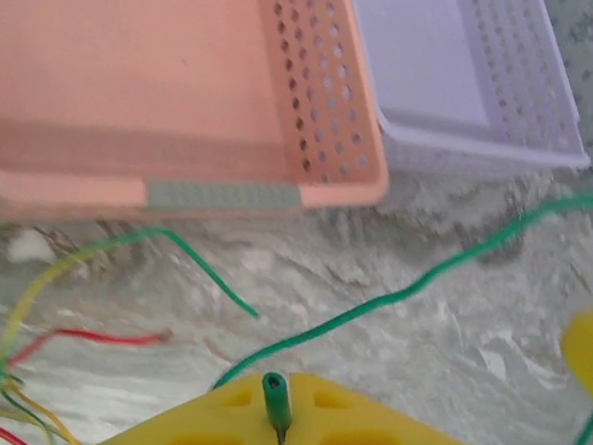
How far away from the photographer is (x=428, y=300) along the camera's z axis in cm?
41.4

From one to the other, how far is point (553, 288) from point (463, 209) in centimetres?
13.7

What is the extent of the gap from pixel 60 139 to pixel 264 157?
0.429 feet

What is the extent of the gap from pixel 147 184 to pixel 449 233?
0.307 metres

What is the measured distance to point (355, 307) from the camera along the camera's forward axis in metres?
0.366

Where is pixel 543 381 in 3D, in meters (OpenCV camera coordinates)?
(0.217, 0.140, 0.471)

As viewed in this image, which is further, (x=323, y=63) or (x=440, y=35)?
(x=440, y=35)

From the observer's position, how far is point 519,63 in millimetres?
502

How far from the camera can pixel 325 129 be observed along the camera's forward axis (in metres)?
0.333

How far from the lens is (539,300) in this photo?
501 mm

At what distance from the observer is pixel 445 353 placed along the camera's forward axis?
40.9cm

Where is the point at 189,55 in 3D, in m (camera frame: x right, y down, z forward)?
(-0.070, -0.110, 0.339)

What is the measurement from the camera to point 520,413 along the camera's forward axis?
441mm

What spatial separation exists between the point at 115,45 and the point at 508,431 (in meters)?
0.408

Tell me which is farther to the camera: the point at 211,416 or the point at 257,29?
the point at 257,29

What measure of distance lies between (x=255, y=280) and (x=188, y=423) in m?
0.255

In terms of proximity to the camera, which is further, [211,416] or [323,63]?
[323,63]

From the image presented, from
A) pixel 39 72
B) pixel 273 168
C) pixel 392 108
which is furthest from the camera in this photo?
pixel 392 108

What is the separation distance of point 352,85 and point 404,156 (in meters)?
0.085

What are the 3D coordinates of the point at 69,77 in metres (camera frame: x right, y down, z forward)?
(-0.128, -0.082, 0.287)

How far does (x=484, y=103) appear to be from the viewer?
1.734 feet

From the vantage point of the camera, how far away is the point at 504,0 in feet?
1.691

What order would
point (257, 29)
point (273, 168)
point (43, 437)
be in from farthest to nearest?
1. point (257, 29)
2. point (273, 168)
3. point (43, 437)
